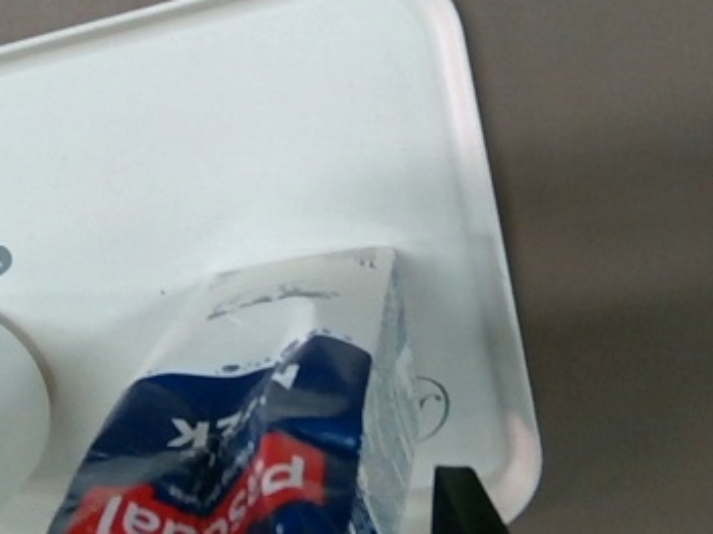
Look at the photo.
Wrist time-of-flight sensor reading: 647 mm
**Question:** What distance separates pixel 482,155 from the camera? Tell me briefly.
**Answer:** The image puts pixel 482,155 at a depth of 28.4 cm.

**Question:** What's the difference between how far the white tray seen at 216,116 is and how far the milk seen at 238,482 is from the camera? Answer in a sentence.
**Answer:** The depth of the white tray seen at 216,116 exceeds that of the milk seen at 238,482 by 14.0 cm.

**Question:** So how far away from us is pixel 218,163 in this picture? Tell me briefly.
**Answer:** Measured from the camera, pixel 218,163 is 29.1 cm away.

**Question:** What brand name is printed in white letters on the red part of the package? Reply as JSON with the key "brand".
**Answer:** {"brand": "pascual"}

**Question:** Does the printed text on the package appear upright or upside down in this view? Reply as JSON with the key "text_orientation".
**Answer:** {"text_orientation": "upside down"}

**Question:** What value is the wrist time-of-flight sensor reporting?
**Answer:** The wrist time-of-flight sensor is reporting 647 mm.

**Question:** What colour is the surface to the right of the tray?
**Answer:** Greyish brown

